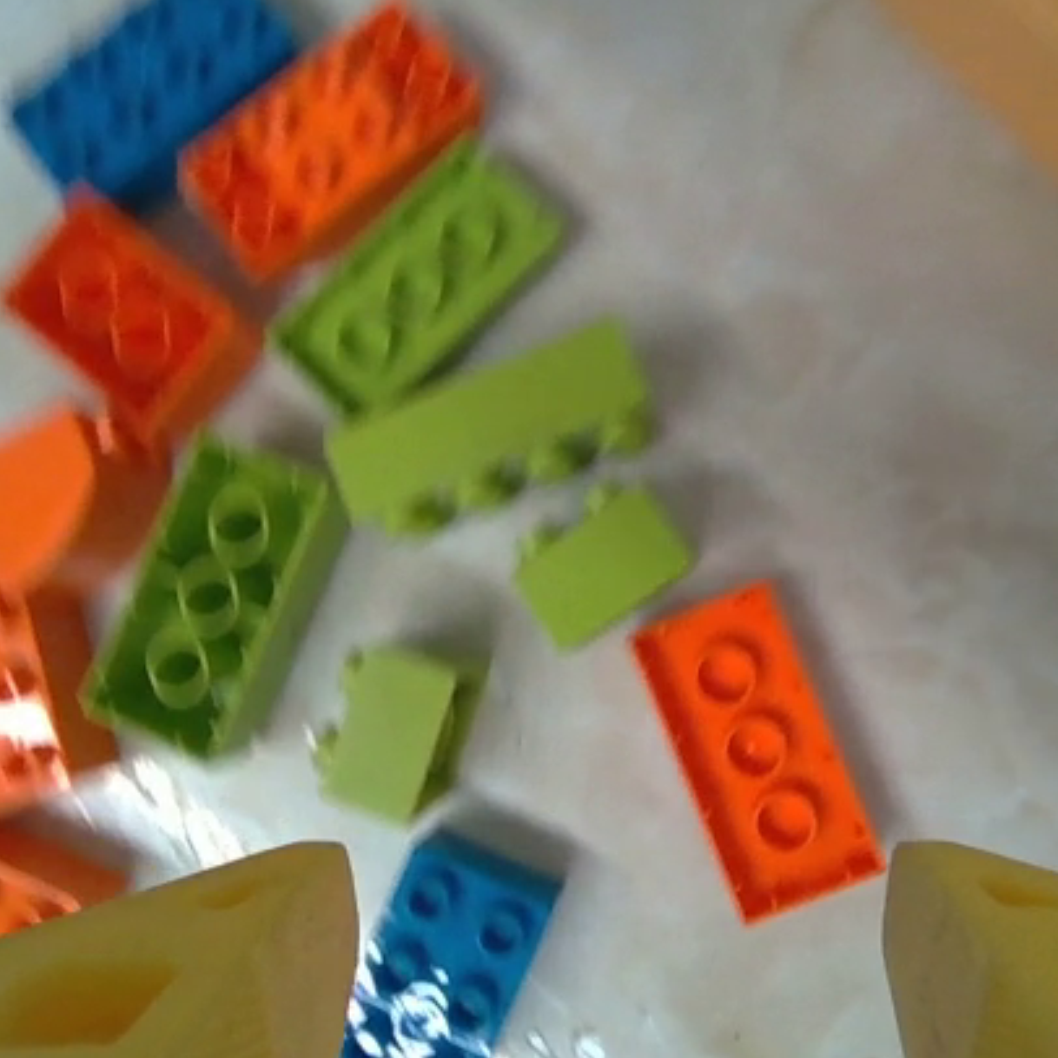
If the image is covered over from the top downward, is the lime green lego at (254, 527) hidden before the longer blue lego at (449, 952)?
Answer:
yes
To carry something from the blue brick at (108, 123) over to the longer blue lego at (449, 952), which direction in the camera image does the arm travel, right or left?
Answer:
right
Packing a shelf left to right in the order shown in the photo, does the blue brick at (108, 123) go in before or after the longer blue lego at (449, 952)?
Answer:
before
If the photo were read like a map with north at the top, which of the lime green lego at (254, 527) or the longer blue lego at (449, 952) would be further north?
Answer:
the lime green lego
To get the lime green lego at (254, 527) centred in the shot as soon as possible, should the camera turn left or right?
Answer:
left
